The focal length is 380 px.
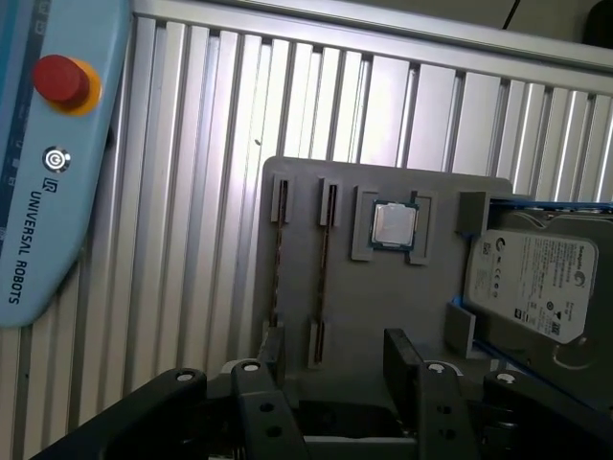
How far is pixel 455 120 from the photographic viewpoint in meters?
0.311

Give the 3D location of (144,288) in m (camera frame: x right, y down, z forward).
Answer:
(-0.129, 0.043, 0.298)

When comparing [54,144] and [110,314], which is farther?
[110,314]

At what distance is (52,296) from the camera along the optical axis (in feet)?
0.885

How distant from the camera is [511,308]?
0.826ft

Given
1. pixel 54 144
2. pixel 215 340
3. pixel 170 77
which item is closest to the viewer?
pixel 54 144

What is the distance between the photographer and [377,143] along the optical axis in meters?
0.304

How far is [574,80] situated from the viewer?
1.035 feet

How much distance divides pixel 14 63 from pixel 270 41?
0.174 meters

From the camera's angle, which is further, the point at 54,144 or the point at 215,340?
the point at 215,340

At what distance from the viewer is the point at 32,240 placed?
25.6cm

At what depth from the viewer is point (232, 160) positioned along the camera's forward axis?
295mm

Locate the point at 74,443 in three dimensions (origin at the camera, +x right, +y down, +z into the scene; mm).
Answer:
(-46, 41, 74)

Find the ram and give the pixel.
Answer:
(326, 260)

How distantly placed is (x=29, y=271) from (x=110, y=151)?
101 millimetres

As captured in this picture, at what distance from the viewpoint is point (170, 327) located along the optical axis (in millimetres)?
303

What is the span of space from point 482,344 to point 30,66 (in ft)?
1.213

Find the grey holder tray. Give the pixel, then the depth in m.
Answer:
[402,298], 0.311 m

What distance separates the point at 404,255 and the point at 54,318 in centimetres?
28.3
